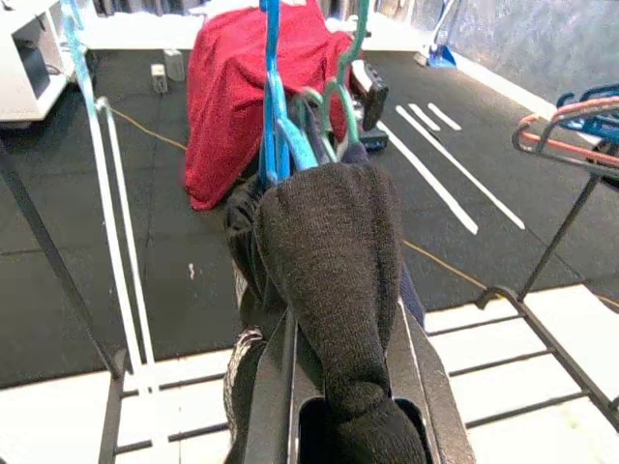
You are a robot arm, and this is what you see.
### I'd like to know which is nearer the camera: the point at (217, 100) or the point at (98, 407).
The point at (98, 407)

### How far away from the viewer does the point at (557, 291) sit?
117.0 cm

### How far is the point at (124, 407) from where the picture was taken?
77.3 cm

### What's the distance to the point at (353, 265) from the camera position?
7.3 cm

### Is the gap between the camera and the point at (323, 275) smaller than 20 cm? Write 1 for yes and 0 for no.
1

### How far away does the point at (311, 321) sit from the point where this was shot?
7.0 cm

### How far from the point at (217, 100) is the point at (311, 321)?
123.2 cm

